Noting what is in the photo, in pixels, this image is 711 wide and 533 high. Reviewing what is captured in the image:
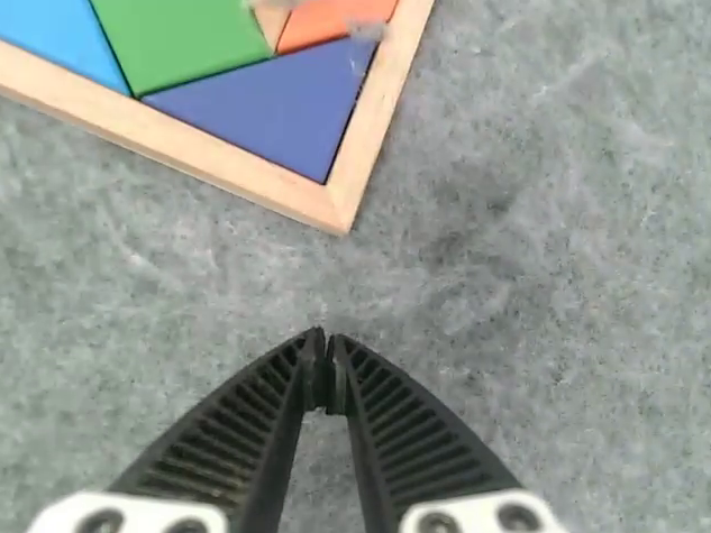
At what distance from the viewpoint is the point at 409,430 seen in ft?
0.314

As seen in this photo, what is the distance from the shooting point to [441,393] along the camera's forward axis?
15.2 centimetres

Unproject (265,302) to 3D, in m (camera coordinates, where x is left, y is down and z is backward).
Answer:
(0.024, 0.010, -0.138)

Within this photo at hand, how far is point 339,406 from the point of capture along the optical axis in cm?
11.6

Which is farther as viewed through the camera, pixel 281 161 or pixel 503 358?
pixel 503 358

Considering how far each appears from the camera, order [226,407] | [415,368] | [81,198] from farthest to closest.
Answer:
[415,368], [81,198], [226,407]

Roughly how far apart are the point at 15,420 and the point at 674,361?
20.1 cm

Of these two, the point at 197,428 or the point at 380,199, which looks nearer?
the point at 197,428

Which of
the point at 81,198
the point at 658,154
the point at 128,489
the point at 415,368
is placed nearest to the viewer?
the point at 128,489

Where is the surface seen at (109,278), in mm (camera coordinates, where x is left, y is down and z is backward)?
(61, 3, -127)

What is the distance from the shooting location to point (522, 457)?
160 millimetres

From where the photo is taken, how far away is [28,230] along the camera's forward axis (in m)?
0.122

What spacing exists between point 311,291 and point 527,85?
0.100 meters

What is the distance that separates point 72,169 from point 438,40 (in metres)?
0.113

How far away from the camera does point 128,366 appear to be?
127mm

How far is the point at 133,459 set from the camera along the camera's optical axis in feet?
0.414

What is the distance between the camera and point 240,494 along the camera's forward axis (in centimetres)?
7.9

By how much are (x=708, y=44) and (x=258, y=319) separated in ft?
0.660

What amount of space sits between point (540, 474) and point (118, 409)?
0.125 meters

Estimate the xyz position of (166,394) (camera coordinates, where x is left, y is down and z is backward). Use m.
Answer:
(0.048, 0.032, -0.129)

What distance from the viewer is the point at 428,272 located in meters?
0.154

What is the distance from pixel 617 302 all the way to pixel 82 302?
164 mm

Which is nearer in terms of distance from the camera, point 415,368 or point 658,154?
point 415,368
